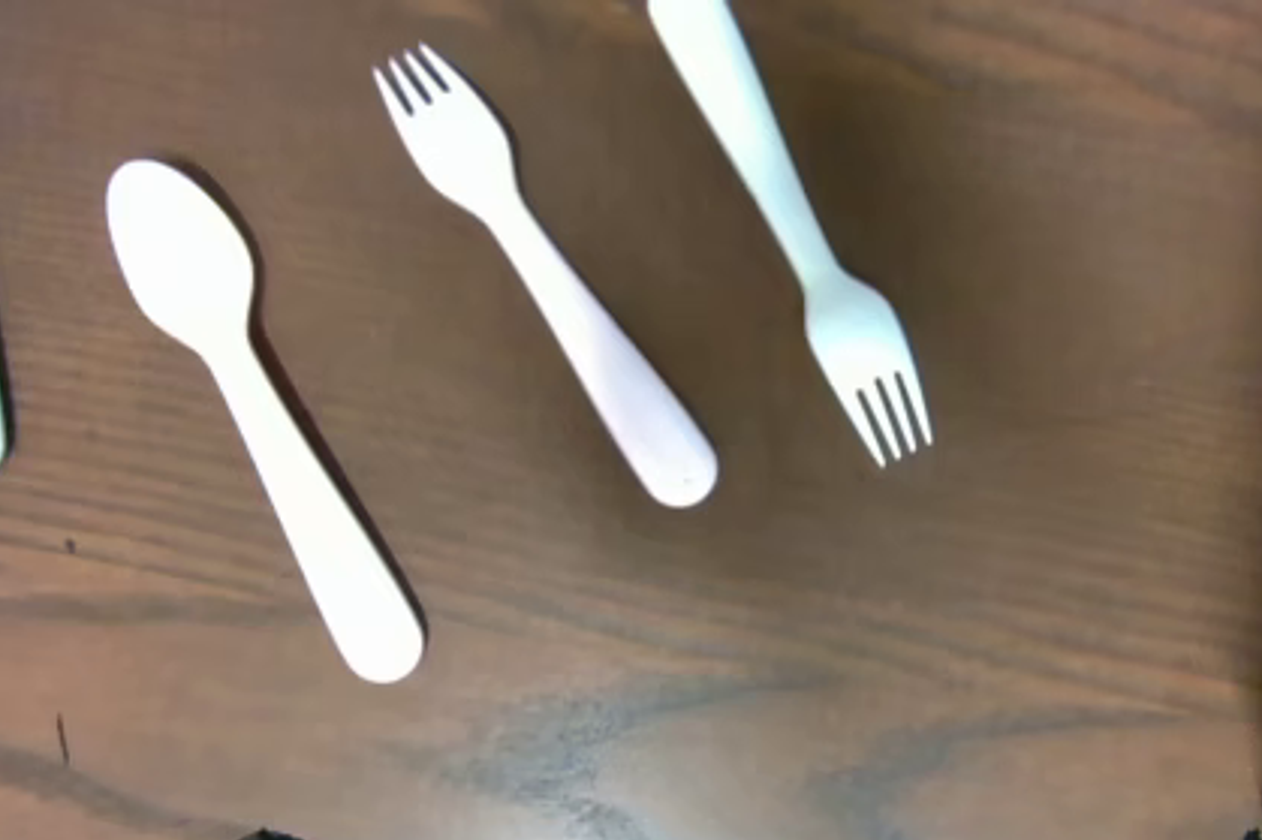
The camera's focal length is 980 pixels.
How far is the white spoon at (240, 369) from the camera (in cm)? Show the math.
True size ≈ 16.8 cm
Edges: (135, 160), (395, 679)
Apparent size = √((395 - 135)² + (679 - 160)²) = 580 px
Depth = focal length × true size / apparent size = 980 × 16.8 / 580 = 28.4 cm
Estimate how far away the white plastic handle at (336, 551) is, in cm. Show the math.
True size ≈ 10.6 cm
Edges: (236, 350), (400, 678)
Apparent size = √((400 - 236)² + (678 - 350)²) = 367 px
Depth = focal length × true size / apparent size = 980 × 10.6 / 367 = 28.3 cm
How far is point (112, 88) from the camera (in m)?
0.283
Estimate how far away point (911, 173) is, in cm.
29.6
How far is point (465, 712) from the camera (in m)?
0.279
